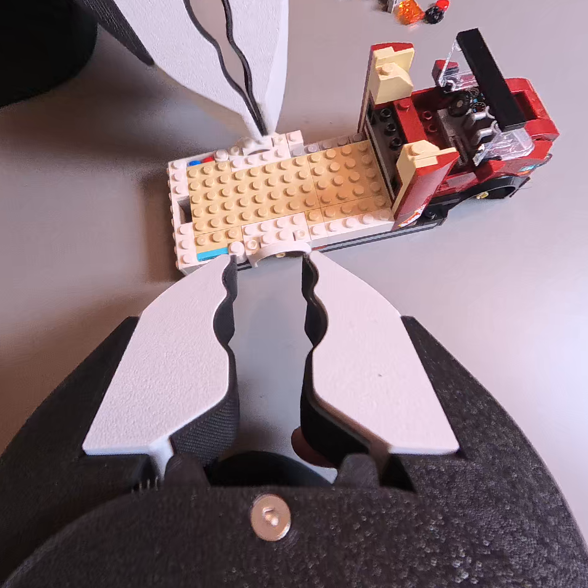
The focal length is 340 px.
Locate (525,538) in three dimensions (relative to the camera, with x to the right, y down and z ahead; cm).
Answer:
(3.4, 3.6, 5.5)

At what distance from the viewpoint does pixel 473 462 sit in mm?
64

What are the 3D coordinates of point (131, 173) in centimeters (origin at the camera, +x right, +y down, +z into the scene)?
(-10.3, -7.7, 20.1)

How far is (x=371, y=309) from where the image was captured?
0.326ft

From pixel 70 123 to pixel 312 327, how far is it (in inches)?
9.04

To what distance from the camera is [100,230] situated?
19.3 centimetres

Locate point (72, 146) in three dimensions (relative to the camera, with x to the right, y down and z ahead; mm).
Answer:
(-148, -99, 209)

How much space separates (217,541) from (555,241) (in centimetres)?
19.8

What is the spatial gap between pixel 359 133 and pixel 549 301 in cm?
12.3

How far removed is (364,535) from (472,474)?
0.080 feet

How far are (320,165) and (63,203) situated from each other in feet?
0.53

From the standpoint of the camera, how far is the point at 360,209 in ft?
0.54

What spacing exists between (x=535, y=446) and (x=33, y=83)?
0.36m

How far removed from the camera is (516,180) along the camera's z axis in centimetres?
16.4

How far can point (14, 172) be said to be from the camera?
0.21 m

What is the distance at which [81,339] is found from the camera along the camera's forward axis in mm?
177

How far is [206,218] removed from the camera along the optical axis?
16.9cm

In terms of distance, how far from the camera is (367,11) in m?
0.22
